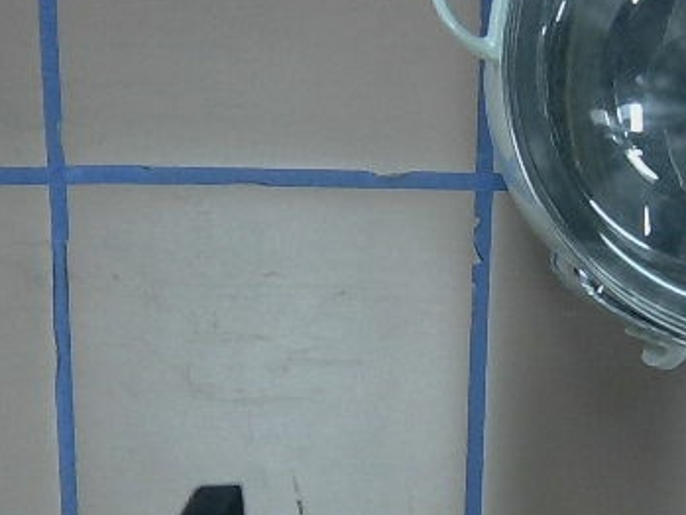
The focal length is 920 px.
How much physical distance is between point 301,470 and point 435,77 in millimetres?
236

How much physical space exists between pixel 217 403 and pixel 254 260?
86mm

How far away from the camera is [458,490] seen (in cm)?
52.4

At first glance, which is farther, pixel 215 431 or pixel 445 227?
pixel 215 431

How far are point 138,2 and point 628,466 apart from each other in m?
0.37

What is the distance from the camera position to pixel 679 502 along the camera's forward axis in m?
0.51

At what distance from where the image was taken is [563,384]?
508 millimetres

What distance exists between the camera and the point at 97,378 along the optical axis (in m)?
0.55

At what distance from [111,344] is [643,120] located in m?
0.32

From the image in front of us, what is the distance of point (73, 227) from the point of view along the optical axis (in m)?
0.54

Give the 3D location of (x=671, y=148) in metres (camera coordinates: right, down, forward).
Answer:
(0.162, -0.054, 0.443)

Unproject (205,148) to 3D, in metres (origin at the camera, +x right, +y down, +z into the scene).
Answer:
(-0.075, -0.060, 0.519)

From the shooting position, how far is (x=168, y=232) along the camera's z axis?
0.53m

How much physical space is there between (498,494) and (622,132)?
218 millimetres

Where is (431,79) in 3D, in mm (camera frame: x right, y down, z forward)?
(48, -96, 497)

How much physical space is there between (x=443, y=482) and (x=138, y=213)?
230 mm

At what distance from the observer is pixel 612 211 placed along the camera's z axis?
1.432 ft

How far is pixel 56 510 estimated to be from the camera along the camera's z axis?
1.832 feet

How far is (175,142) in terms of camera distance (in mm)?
521
